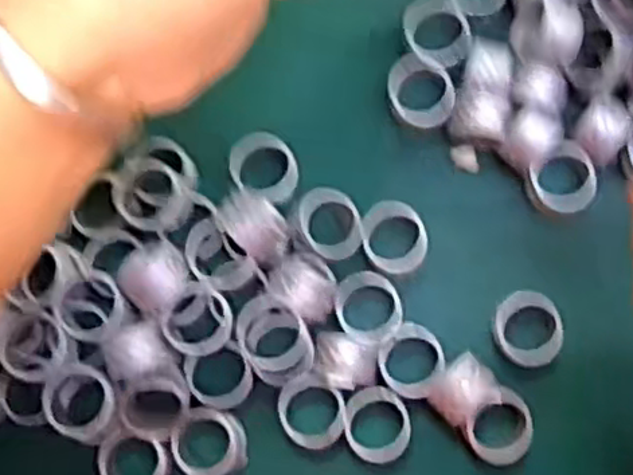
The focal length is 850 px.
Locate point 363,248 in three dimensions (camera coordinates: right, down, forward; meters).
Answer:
(0.020, 0.005, 0.365)

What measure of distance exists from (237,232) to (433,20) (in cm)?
12.8

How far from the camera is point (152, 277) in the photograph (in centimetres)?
34.9

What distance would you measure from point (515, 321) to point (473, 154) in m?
0.076

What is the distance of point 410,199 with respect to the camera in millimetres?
389

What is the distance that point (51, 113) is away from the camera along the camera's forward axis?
0.219 meters

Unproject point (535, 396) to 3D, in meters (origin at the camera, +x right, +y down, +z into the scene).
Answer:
(0.095, 0.069, 0.364)

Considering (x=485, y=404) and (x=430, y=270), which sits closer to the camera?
(x=485, y=404)

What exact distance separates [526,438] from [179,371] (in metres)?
0.146

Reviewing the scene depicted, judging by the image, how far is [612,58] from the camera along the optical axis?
0.347 m

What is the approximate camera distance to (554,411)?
1.190ft

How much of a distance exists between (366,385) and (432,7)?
0.167 meters

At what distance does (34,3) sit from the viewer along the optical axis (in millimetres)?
207

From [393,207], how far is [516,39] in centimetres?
9.1

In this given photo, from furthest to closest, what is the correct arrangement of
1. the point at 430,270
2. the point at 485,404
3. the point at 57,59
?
the point at 430,270, the point at 485,404, the point at 57,59

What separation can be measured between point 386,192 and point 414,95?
4.6 cm

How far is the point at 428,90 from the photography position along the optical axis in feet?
1.217

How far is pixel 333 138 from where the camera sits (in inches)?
15.54

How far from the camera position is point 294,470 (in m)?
0.369

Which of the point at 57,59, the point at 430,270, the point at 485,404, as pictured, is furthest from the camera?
the point at 430,270

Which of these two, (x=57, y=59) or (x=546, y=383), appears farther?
(x=546, y=383)

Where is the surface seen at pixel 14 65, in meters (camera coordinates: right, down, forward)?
(-0.073, -0.042, 0.211)
